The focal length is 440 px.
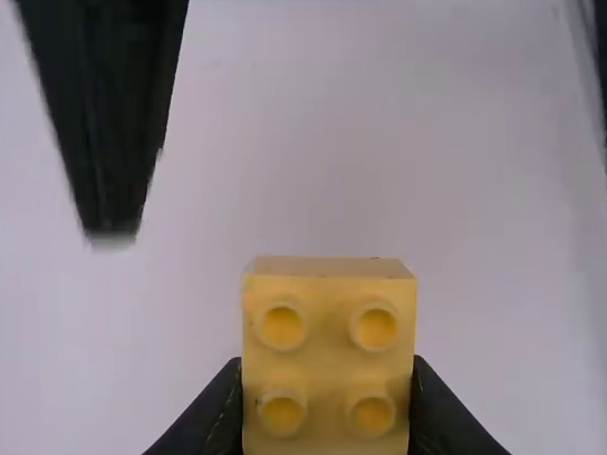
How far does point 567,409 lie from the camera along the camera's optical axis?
0.276 metres

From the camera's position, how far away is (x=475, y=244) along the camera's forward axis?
12.43 inches

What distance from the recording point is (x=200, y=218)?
0.329 m

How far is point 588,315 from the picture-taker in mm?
296

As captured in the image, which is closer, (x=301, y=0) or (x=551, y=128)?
(x=551, y=128)

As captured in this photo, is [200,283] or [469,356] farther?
[200,283]

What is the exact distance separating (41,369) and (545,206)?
0.377 meters

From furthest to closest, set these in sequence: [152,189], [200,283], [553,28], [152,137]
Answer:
[553,28]
[152,189]
[200,283]
[152,137]

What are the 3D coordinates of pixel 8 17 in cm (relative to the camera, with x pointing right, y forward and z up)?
(-27.1, 40.4, 19.3)

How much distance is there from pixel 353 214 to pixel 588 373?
0.630 feet

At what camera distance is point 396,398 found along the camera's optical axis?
81mm

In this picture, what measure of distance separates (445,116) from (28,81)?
355mm

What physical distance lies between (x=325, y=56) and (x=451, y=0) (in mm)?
134

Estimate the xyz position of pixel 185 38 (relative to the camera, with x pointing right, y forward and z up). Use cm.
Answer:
(-10.5, 38.7, 16.8)

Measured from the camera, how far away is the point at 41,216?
0.334 meters

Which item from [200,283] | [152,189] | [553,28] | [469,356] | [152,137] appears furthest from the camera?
[553,28]

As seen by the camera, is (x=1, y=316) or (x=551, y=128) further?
(x=551, y=128)

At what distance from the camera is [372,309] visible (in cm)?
7.9

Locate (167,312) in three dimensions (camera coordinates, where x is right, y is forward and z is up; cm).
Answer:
(-9.4, 30.5, -5.9)

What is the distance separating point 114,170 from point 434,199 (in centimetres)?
29.2

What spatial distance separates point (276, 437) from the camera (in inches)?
3.27

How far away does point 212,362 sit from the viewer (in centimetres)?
29.3
